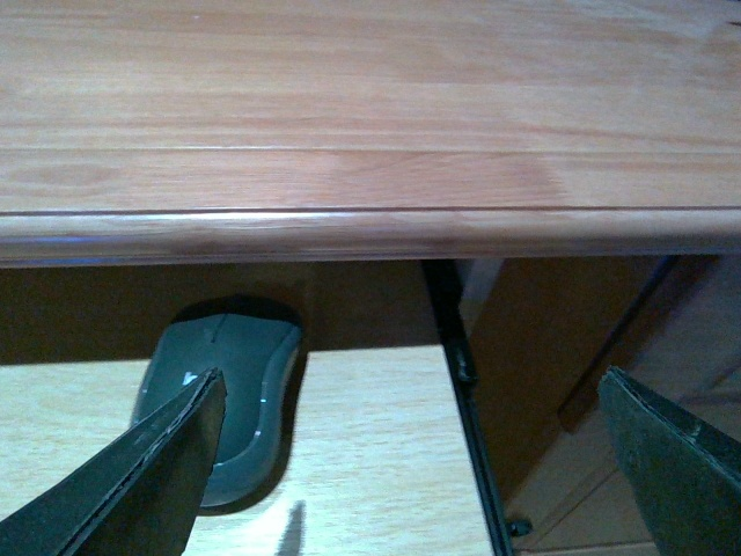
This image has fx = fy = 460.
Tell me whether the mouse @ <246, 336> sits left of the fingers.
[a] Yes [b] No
[a] Yes
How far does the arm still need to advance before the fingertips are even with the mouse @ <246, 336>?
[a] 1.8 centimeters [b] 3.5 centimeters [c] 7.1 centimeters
[c] 7.1 centimeters
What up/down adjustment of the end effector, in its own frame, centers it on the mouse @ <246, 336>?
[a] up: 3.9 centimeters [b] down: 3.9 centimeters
[b] down: 3.9 centimeters
